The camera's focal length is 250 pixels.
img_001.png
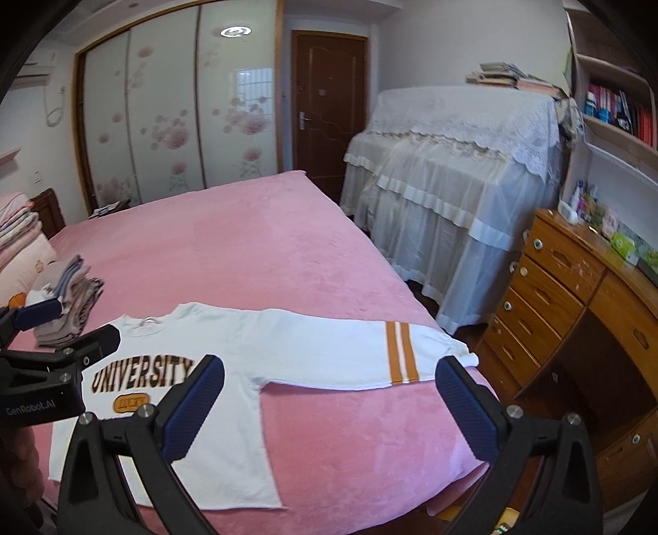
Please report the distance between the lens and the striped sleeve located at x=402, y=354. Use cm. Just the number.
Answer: 42.2
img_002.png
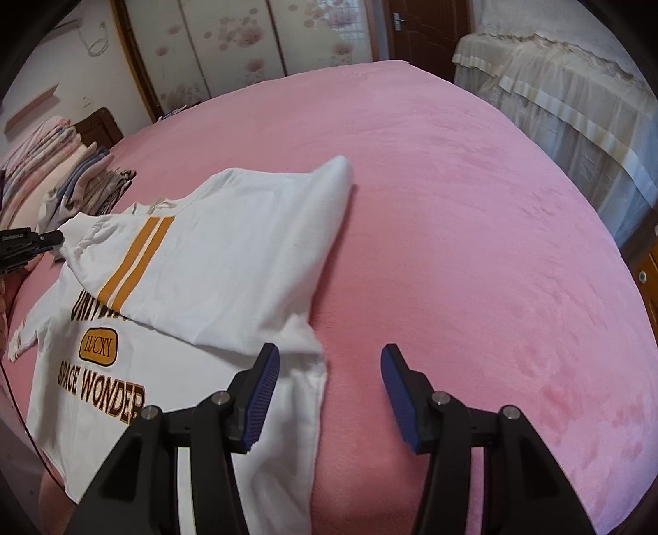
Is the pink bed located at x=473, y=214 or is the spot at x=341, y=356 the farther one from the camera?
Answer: pink bed located at x=473, y=214
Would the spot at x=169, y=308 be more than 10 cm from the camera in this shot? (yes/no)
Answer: Yes
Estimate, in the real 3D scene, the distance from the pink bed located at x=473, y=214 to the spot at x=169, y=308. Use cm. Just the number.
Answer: 28.2
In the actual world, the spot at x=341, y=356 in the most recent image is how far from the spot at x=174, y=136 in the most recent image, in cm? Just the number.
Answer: 94.7
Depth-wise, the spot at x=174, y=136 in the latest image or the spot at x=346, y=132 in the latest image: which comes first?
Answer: spot at x=346, y=132 in the latest image
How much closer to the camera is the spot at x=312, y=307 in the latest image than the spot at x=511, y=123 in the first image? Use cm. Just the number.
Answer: 48.6
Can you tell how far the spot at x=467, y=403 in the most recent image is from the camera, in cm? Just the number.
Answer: 11.7
